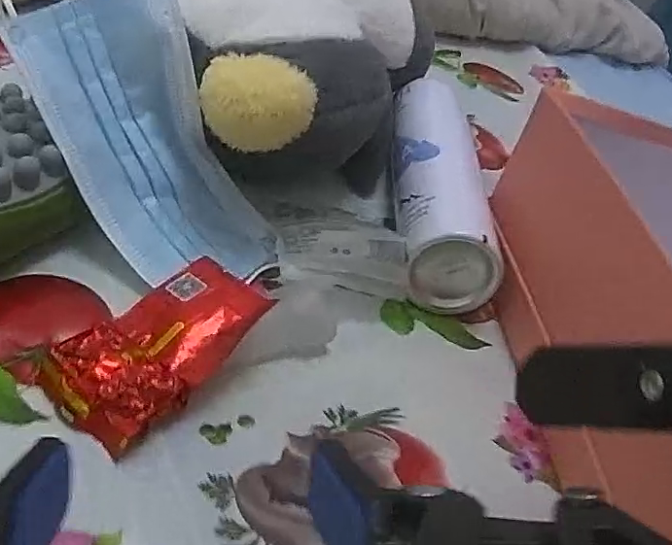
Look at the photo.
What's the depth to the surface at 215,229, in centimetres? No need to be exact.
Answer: About 39 centimetres.
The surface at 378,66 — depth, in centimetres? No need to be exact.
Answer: About 42 centimetres.
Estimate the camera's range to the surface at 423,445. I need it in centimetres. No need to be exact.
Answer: About 34 centimetres.
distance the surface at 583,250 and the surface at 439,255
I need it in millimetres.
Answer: About 81 millimetres.
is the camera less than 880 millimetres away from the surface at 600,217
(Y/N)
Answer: Y.
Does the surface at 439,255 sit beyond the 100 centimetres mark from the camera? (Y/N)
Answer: N.
